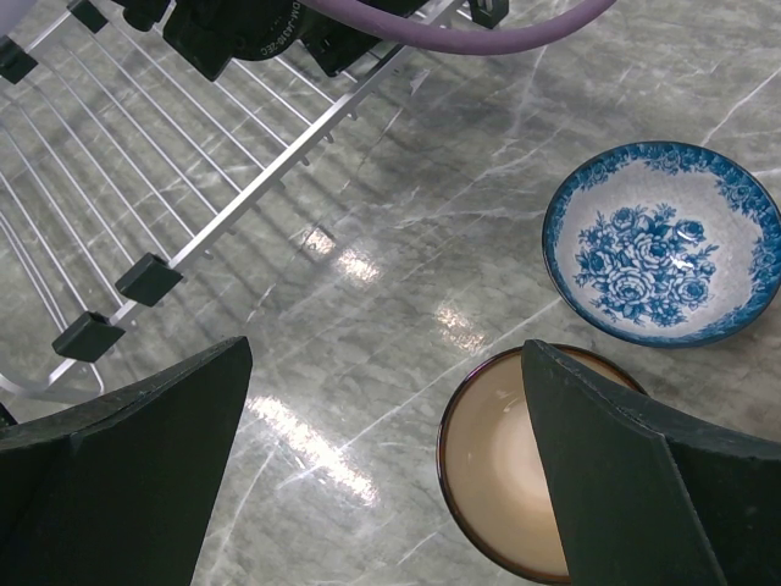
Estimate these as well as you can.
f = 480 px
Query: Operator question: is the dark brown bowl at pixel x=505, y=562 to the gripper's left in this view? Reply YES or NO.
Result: NO
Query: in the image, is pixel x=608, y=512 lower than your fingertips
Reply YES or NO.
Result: YES.
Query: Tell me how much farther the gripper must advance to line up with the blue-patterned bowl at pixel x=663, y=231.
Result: Estimated 138 mm.
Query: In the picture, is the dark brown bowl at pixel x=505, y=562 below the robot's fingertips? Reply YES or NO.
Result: YES.
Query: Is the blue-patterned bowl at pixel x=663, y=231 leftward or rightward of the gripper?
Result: My answer: right.
